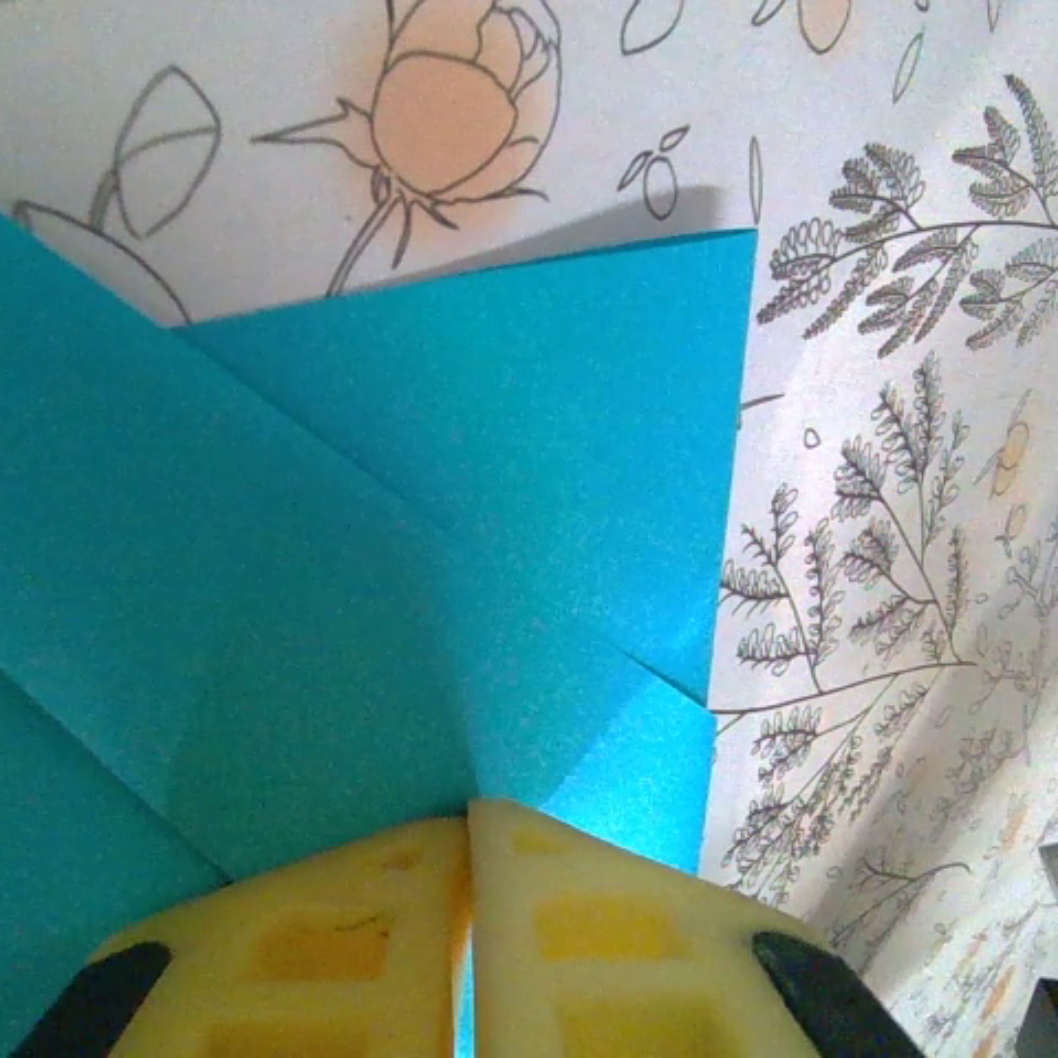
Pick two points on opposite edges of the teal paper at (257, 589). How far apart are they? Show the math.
Real span ≈ 3.0 cm
Edges: (122, 779), (349, 461)
Apparent span = √((349 - 122)² + (779 - 461)²) = 391 px
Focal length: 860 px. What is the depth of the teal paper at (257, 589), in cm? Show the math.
Distance = focal length × real span / apparent span = 860 × 3.0 / 391 = 6.6 cm
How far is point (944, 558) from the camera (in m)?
0.148
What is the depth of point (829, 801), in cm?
15.2
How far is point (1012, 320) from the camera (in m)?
0.135
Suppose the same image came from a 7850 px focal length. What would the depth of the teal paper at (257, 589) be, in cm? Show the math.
Distance = focal length × real span / apparent span = 7850 × 3.0 / 391 = 60.2 cm
